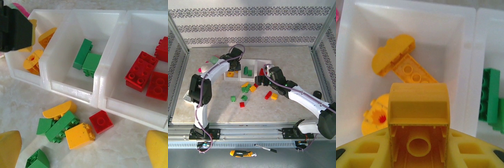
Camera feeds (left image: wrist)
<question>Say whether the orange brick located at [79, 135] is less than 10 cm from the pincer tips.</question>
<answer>no</answer>
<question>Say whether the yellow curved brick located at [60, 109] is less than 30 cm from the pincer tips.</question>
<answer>yes</answer>
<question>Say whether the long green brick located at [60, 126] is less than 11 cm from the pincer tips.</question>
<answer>no</answer>
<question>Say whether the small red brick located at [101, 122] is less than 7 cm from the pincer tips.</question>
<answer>no</answer>
